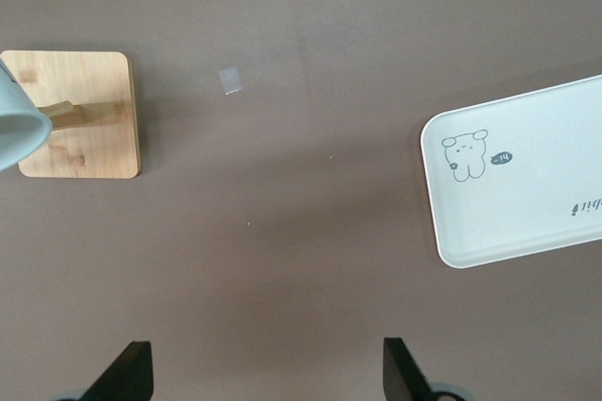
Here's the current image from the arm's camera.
**Tell me the up/down offset of the cup at x=7, y=127 relative to the end effector's line of sight in the wrist image. A rough figure will do. Spell it out.**
up ten centimetres

**how far ahead along the gripper direction is the cup at x=7, y=127
A rough figure will do. Spell it out.**
thirteen centimetres

**Which way should I jog the tool to line it up with the cup at x=7, y=127, left or right?**
left

